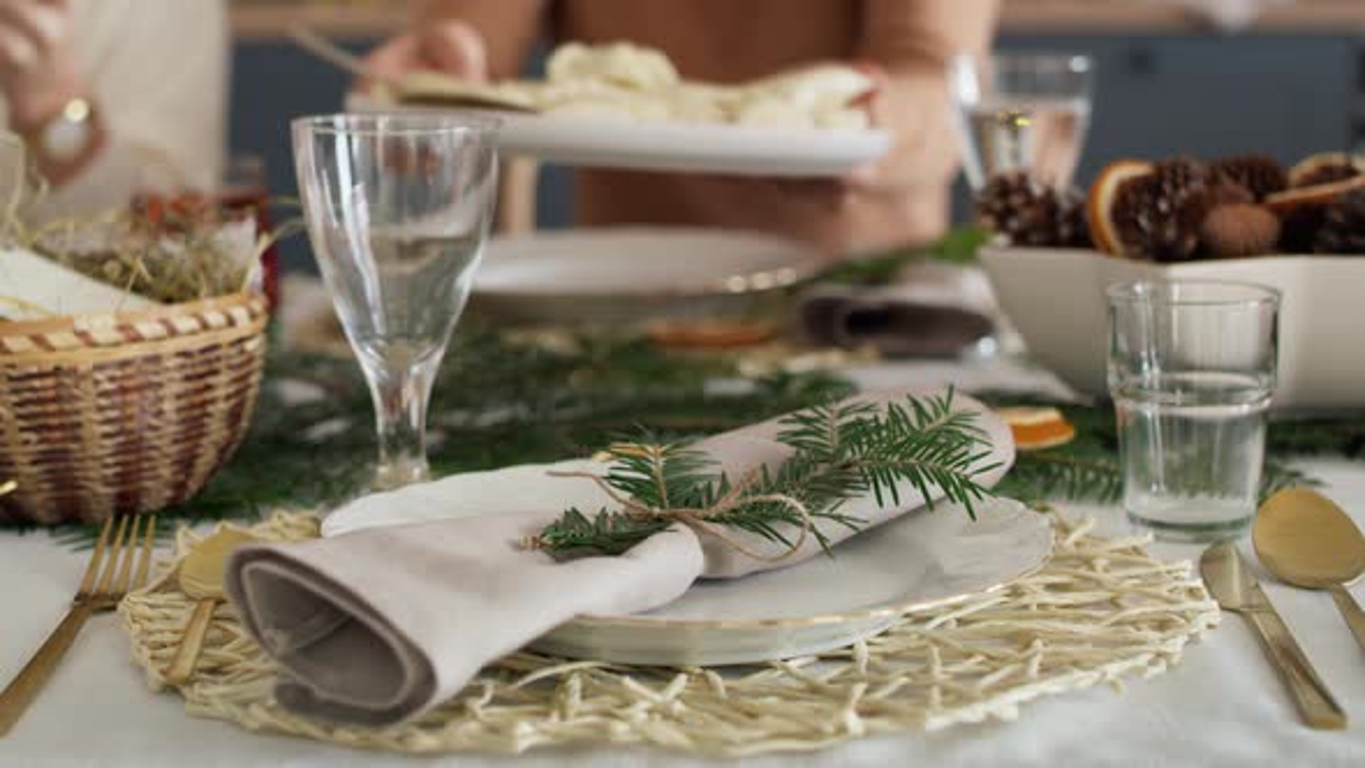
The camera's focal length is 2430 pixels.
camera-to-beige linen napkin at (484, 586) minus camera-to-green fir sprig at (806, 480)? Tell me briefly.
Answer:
Approximately -12.8 cm.
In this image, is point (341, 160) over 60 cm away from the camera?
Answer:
yes
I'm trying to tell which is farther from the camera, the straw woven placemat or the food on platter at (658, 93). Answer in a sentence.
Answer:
It would be the food on platter.
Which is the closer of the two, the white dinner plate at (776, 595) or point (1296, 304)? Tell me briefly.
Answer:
The white dinner plate at (776, 595), it seems.
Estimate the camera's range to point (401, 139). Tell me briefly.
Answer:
Close to 101.5 cm.
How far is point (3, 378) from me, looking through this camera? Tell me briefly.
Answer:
104.4 cm, roughly.
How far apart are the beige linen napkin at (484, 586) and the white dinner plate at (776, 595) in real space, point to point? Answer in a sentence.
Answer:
That's roughly 13.4 cm.
